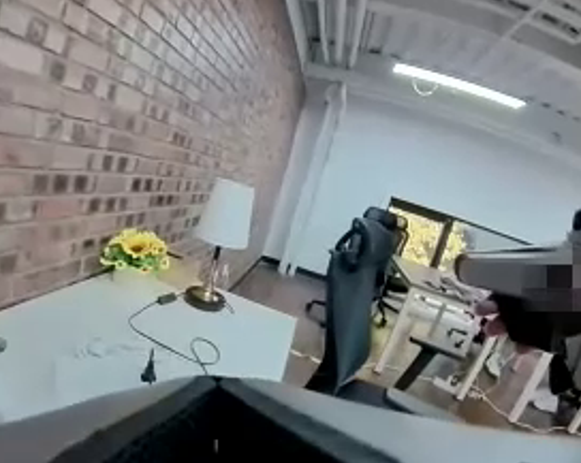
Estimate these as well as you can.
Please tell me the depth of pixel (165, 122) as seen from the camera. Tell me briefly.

In camera coordinates, pixel (165, 122) has a depth of 97.4 cm.

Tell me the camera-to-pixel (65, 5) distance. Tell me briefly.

In camera coordinates, pixel (65, 5) has a depth of 44.2 cm.

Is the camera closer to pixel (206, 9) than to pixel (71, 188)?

Nope

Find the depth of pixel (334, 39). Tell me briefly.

Pixel (334, 39) lies at roughly 273.7 cm from the camera.

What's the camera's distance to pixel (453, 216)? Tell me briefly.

The camera sees pixel (453, 216) at a depth of 413.8 cm.

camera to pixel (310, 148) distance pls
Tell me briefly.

The estimated depth of pixel (310, 148) from the camera is 401.0 cm.

